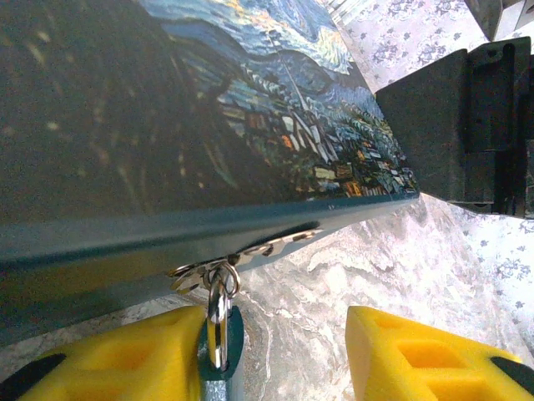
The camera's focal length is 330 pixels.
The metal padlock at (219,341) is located 3 cm from the end effector's fingertips.
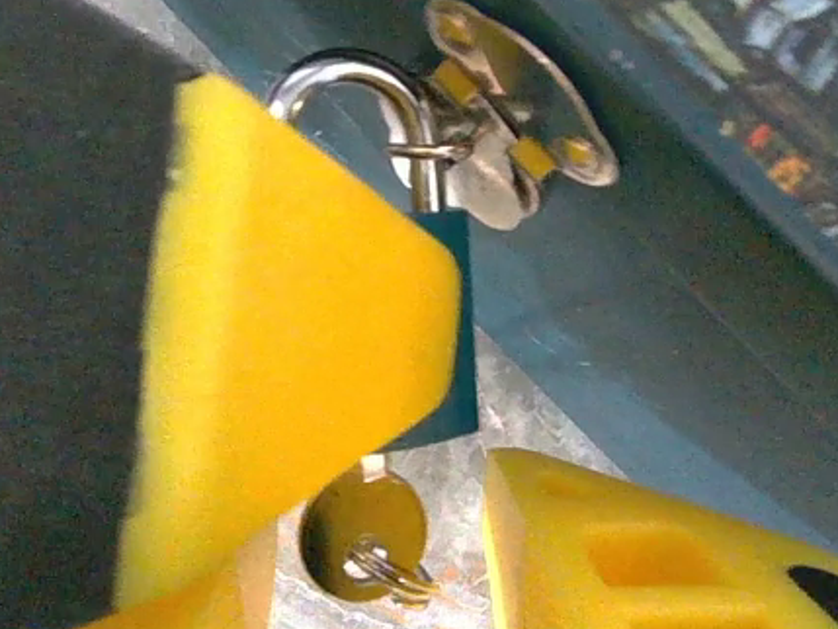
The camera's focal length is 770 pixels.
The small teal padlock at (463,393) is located 2 cm from the end effector's fingertips.
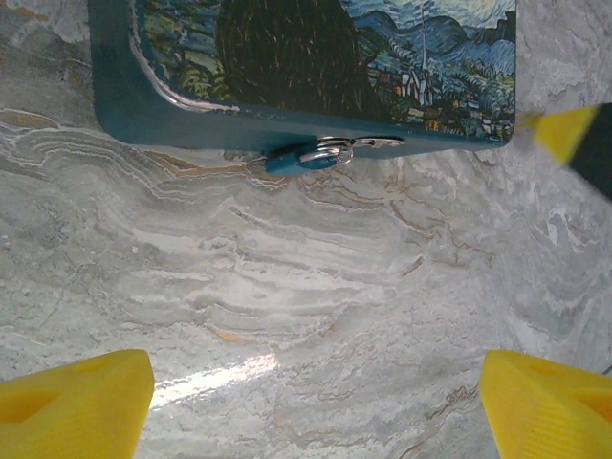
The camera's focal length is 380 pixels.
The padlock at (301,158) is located 10 cm from the end effector's fingertips.
